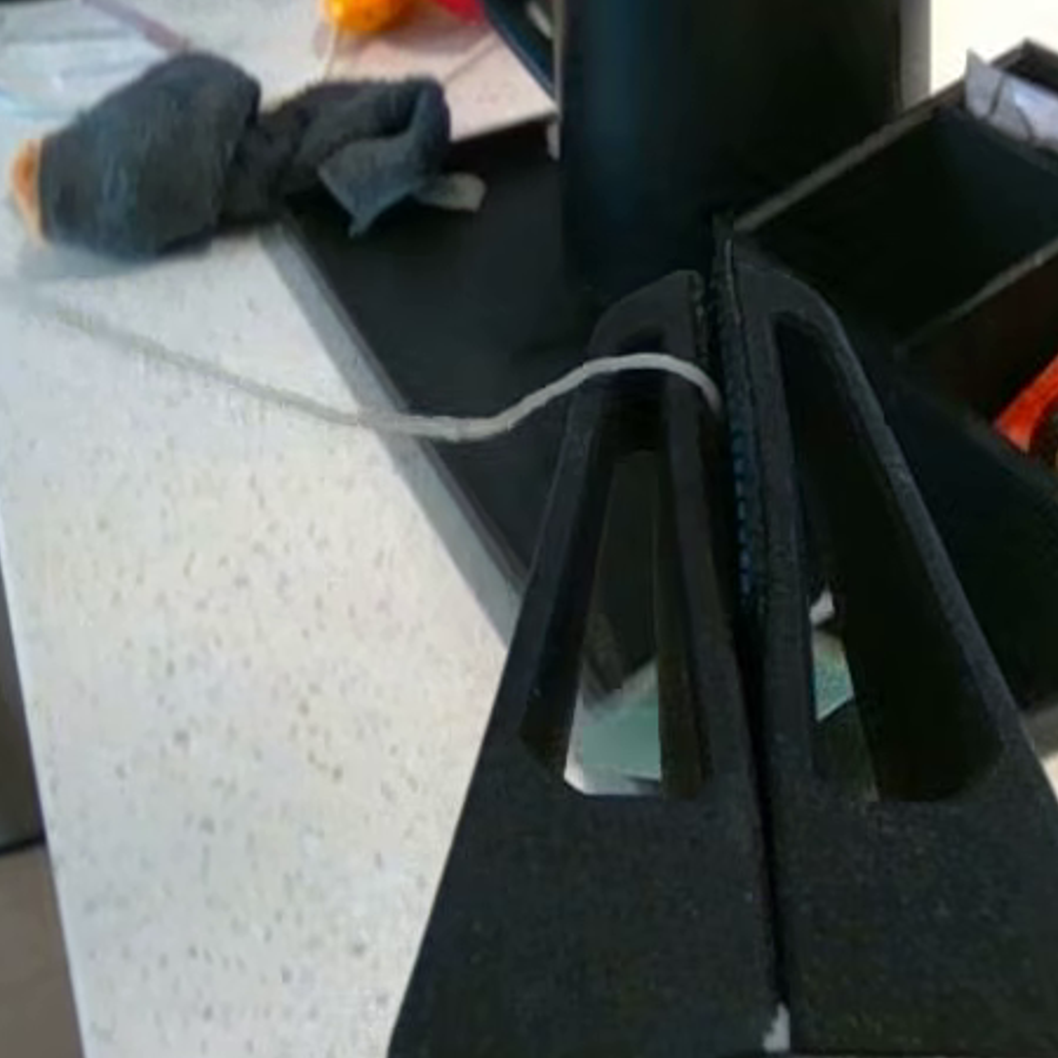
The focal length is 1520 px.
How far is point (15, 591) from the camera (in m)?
0.459
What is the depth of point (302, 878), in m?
0.362
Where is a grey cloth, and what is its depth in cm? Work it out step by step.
Pixel: (170, 165)
Edge pixels: (39, 167), (450, 125)
Span in pixels = √((450 − 39)² + (167 − 125)²) = 413 px
Real span ≈ 16.3 cm
Distance = focal length × real span / span in pixels = 1520 × 16.3 / 413 = 60.0 cm
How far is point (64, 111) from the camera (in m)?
0.711
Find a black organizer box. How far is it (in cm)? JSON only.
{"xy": [965, 243], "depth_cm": 47.7}
